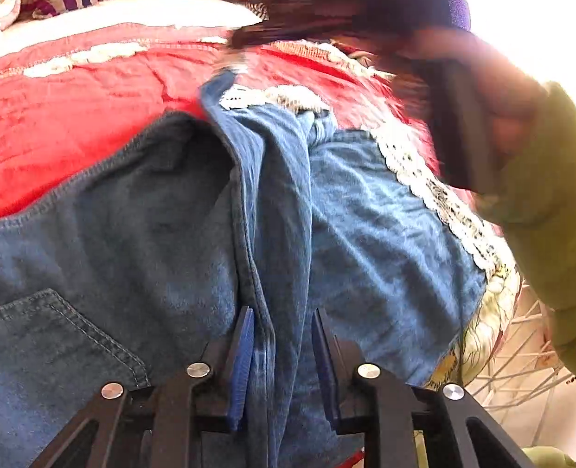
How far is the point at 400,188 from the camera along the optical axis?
26.0 centimetres

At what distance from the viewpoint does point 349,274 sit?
0.169m

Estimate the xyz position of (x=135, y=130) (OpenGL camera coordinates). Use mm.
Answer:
(-126, 88, -202)

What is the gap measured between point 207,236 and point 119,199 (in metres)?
0.057

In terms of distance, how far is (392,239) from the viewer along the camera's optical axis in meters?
0.197

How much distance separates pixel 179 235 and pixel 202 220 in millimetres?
15

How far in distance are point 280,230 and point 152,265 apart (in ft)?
0.224

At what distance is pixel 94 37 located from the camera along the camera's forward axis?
35.6cm

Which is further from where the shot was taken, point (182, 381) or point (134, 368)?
point (134, 368)

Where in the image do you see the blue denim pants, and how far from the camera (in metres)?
[174,228], 0.136 metres

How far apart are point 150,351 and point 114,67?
13.70 inches

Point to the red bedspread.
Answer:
[30,126]

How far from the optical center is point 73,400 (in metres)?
0.078

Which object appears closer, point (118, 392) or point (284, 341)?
point (118, 392)

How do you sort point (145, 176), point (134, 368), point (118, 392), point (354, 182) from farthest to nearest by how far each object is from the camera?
point (354, 182) → point (145, 176) → point (134, 368) → point (118, 392)

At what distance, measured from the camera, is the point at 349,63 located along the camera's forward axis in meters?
0.521

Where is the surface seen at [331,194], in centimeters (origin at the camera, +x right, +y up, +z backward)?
(3.2, 2.9, -20.8)

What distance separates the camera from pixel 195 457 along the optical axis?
0.044 meters

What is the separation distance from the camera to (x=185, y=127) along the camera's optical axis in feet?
0.522
